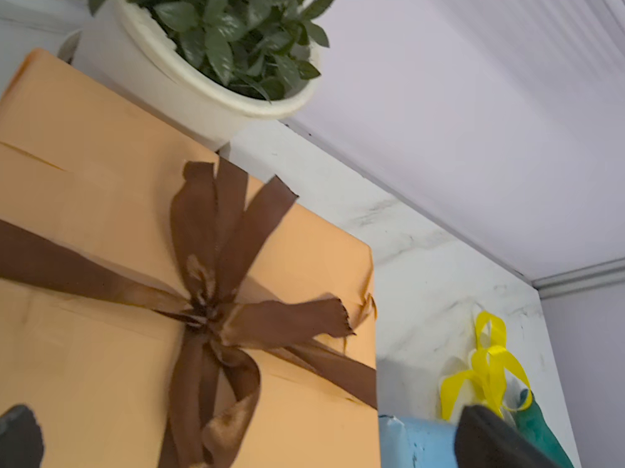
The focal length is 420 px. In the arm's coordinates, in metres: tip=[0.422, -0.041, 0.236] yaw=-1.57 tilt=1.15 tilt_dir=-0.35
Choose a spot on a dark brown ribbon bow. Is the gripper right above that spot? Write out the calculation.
Dark brown ribbon bow: pixel (216, 305)
Going straight down, the gripper lands at: (121, 445)
Gap right in the picture ≈ 0.031 m
Gap up in the picture ≈ 0.050 m
Picture right, in the arm's axes = (cos(yaw), sin(yaw)) = (cos(-1.57), sin(-1.57)) = (0.001, -1.000)
Picture up, in the arm's axes = (-sin(yaw), cos(yaw)) = (1.000, 0.001)
Move = gap right × picture right + gap up × picture up = 0.031 × (0.001, -1.000) + 0.050 × (1.000, 0.001) = (0.050, -0.031) m
Goal = tip + move = (0.422, -0.041) + (0.050, -0.031) = (0.472, -0.072) m
Distance to move = √(0.050² + (-0.031)²) = 0.059 m
Lined up (within 0.02 m)? 0.059 ≥ 0.02, so no
